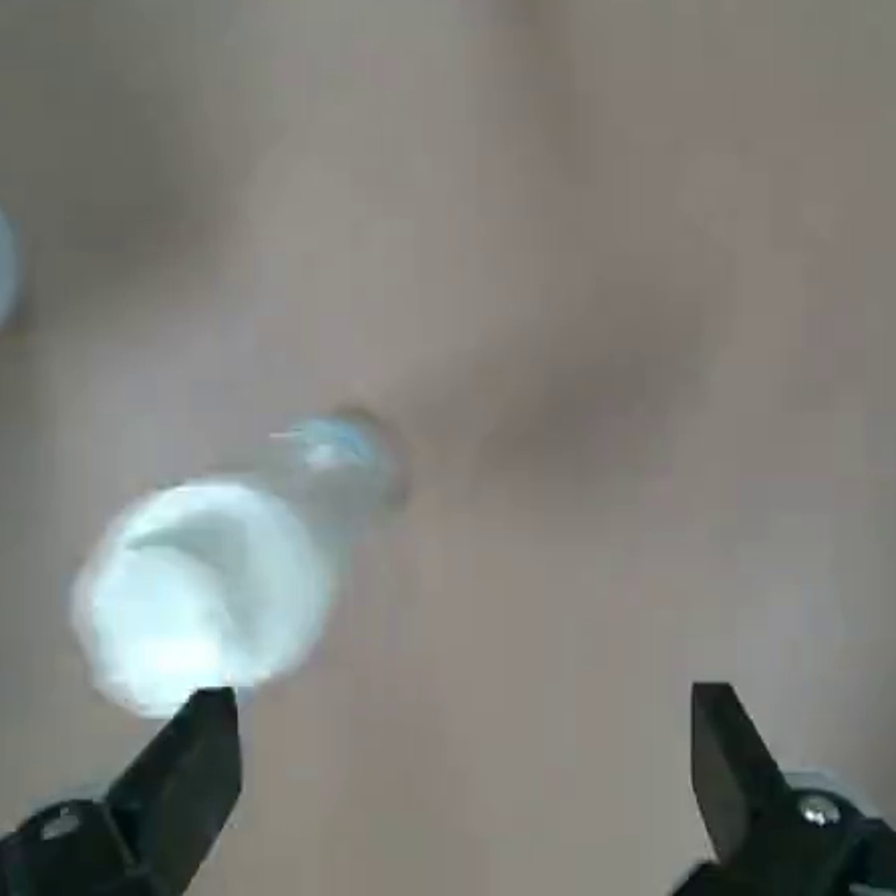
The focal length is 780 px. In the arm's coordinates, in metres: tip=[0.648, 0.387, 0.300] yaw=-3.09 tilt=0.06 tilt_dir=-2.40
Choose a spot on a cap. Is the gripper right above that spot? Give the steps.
Cap: pixel (192, 617)
Spot straight below the gripper: (478, 471)
Gap right in the picture: about -0.088 m
Gap up in the picture: about -0.014 m
Picture right, in the arm's axes = (cos(yaw), sin(yaw)) = (cos(-3.09), sin(-3.09)) = (-0.999, -0.052)
Picture up, in the arm's axes = (-sin(yaw), cos(yaw)) = (0.052, -0.999)
Move = gap right * picture right + gap up * picture up = -0.088 * (-0.999, -0.052) + (-0.014) * (0.052, -0.999) = (0.087, 0.019) m
Target = tip + move = (0.648, 0.387) + (0.087, 0.019) = (0.735, 0.406) m
Distance to move = sqrt(0.087^2 + 0.019^2) = 0.089 m
Lined up (within 0.02 m)? 0.089 >= 0.02, so no
